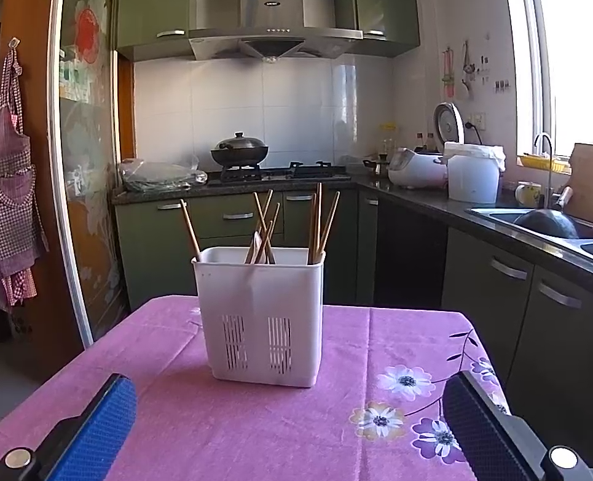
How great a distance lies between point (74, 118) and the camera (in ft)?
4.427

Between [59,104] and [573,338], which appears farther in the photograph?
[59,104]

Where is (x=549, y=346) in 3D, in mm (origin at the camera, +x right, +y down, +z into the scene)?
(552, 214, 663)

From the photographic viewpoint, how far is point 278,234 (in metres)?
1.959

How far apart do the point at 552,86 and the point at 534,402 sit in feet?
4.434

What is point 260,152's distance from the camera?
79.88 inches

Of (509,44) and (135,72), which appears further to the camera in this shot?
(135,72)

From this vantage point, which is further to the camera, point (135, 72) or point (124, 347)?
point (135, 72)

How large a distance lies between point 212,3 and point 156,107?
2.577 ft

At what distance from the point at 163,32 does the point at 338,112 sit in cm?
122.0

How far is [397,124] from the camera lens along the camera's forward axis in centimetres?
239.2

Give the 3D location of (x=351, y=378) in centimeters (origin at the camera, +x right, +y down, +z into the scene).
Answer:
(6.9, 16.9, 44.2)

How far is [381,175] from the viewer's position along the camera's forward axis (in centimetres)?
215.7

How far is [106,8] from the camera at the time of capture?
1.572 m

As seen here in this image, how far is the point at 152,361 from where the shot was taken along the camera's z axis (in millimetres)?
482

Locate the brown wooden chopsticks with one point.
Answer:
(264,230)

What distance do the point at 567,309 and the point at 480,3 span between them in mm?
1623

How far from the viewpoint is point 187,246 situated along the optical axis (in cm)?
188.7
